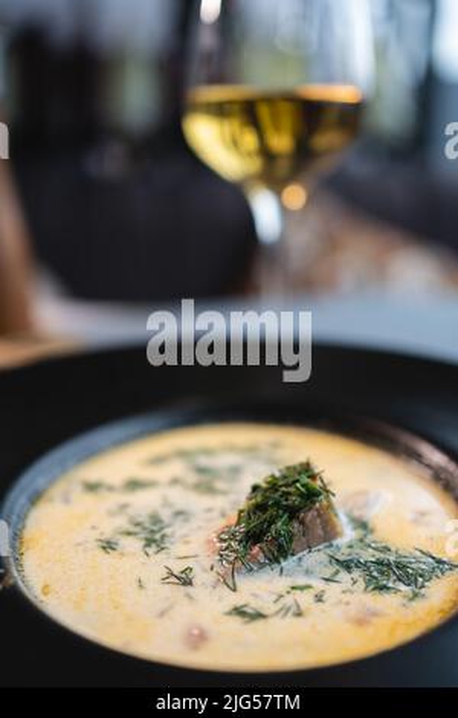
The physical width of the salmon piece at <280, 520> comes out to 2.9 centimetres.
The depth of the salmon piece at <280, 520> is 47.2 centimetres.
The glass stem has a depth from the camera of 75.3 centimetres.
